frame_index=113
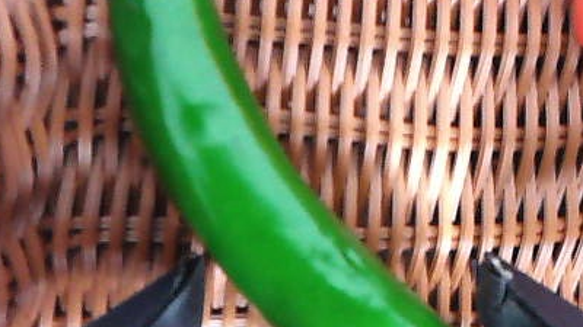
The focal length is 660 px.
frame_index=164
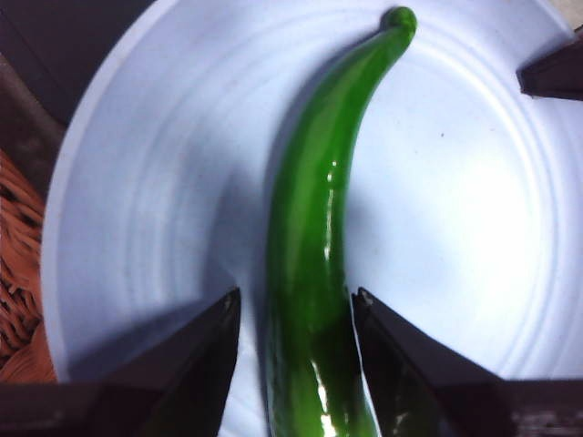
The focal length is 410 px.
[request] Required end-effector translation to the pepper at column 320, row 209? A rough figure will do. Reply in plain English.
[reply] Roughly 1 cm to the right, 3 cm up and 0 cm forward.
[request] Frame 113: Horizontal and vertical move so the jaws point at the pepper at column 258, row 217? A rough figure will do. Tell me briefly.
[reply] About 1 cm to the left and 2 cm up.
